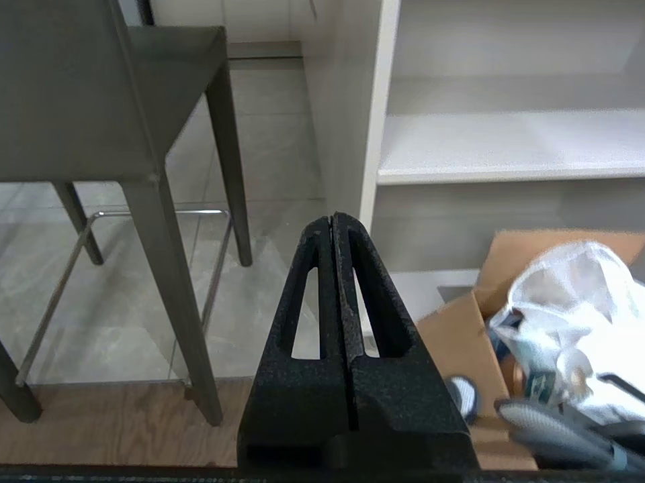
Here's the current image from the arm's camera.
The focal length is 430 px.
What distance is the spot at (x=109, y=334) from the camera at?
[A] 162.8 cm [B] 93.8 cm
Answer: B
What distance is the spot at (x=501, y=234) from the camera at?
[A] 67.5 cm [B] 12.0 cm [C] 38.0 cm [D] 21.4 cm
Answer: A
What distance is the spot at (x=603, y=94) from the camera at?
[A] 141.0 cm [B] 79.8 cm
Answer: B
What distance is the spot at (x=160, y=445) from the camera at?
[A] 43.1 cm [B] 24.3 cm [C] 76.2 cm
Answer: C
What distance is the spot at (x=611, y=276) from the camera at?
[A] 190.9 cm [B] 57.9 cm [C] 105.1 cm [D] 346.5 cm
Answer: B
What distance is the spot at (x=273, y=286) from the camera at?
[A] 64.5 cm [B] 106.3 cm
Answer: B
